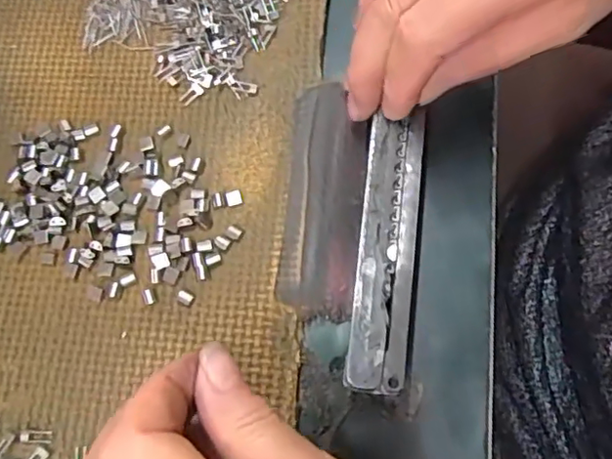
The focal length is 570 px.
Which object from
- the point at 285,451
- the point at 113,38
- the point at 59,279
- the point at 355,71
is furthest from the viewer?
the point at 113,38

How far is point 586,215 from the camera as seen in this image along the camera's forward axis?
0.802 ft

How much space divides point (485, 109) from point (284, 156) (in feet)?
0.314

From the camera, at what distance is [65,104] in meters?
0.279

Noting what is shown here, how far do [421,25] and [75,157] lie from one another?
0.557ft

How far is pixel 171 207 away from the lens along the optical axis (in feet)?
0.841

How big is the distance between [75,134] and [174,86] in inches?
2.04

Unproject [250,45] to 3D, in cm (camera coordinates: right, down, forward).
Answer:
(-2.7, -8.9, 27.7)

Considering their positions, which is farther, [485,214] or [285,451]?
[485,214]

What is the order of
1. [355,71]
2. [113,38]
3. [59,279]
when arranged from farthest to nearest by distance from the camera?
[113,38]
[59,279]
[355,71]

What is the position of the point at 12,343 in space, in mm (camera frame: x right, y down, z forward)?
(-127, 49, 246)

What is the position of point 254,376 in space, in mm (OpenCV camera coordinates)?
(-21, 60, 232)

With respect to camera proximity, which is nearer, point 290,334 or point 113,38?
point 290,334

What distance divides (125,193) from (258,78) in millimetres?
83

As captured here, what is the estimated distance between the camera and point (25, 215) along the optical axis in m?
0.260

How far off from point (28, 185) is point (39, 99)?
1.89 inches

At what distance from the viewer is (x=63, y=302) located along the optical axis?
249 millimetres

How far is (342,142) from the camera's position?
0.256 metres

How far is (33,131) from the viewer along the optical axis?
0.903 ft

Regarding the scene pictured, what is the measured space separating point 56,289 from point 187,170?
3.06 inches

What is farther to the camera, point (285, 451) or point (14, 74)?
point (14, 74)

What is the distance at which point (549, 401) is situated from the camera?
0.900ft

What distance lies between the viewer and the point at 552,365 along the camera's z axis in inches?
11.61
